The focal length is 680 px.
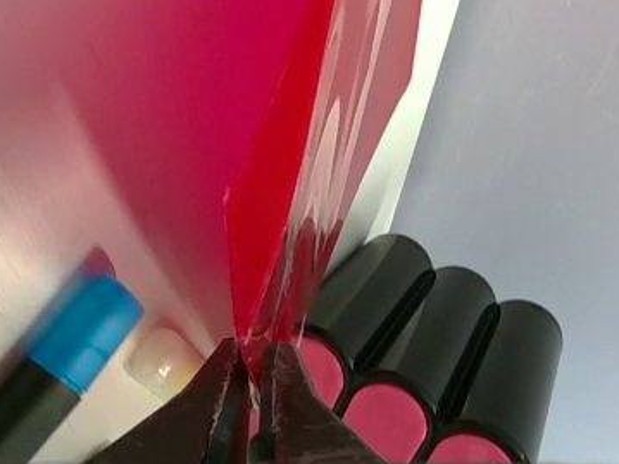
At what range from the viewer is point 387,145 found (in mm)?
488

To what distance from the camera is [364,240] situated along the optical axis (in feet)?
1.951

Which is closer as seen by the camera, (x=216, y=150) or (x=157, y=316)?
(x=216, y=150)

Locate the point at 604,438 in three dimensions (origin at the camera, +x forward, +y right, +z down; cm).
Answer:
(77.9, 34.2, 24.0)

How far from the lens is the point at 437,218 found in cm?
66.8

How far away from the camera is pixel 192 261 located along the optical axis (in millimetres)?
266

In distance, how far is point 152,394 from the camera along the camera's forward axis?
29.2 cm

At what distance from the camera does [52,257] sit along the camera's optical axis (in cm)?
17.8

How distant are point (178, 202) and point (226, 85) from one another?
0.139 feet

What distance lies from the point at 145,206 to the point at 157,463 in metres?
0.143

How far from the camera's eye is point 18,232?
0.526ft

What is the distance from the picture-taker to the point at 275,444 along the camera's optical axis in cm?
8.6

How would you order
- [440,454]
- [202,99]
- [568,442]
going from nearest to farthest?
[202,99] → [440,454] → [568,442]

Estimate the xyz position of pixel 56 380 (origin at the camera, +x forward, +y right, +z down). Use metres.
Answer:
(0.184, -0.071, 0.041)

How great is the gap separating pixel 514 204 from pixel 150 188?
454 mm

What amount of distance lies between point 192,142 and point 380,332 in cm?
27.7

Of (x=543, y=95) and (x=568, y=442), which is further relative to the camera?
(x=568, y=442)

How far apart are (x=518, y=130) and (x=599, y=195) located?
0.273 ft

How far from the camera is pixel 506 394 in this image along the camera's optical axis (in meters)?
0.436

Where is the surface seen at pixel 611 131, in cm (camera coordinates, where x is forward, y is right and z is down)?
(50.1, 21.8, -7.2)

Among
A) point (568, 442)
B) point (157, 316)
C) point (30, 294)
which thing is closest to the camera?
point (30, 294)

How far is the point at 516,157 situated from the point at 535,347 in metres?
0.158
